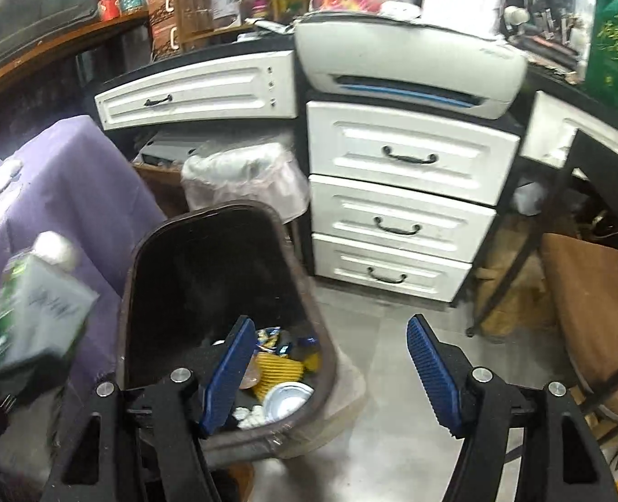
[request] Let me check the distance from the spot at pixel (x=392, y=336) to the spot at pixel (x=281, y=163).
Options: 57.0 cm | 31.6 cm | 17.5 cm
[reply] 57.0 cm
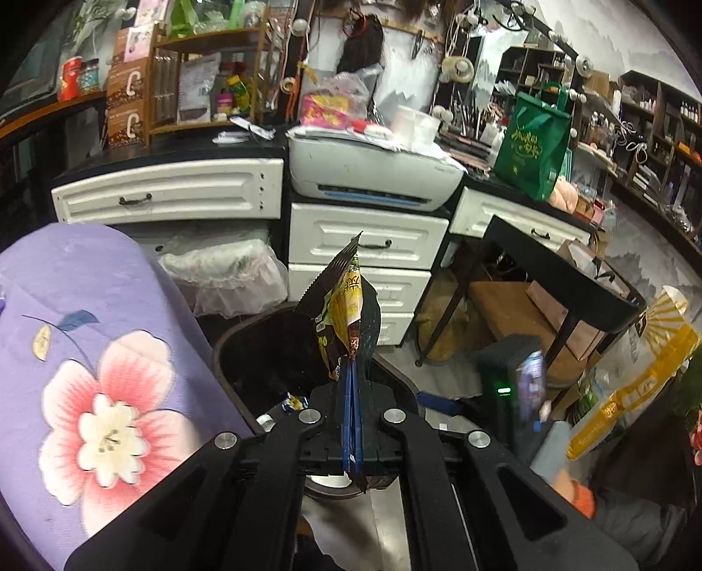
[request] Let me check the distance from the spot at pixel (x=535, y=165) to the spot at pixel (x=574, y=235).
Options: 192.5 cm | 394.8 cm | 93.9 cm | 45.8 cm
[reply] 45.8 cm
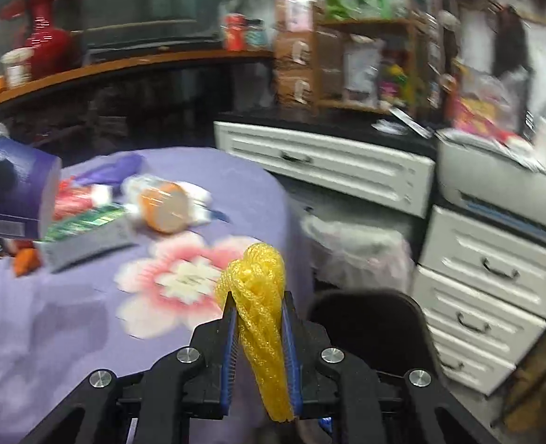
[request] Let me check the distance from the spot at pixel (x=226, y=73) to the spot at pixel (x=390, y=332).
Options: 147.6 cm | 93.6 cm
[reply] 147.6 cm
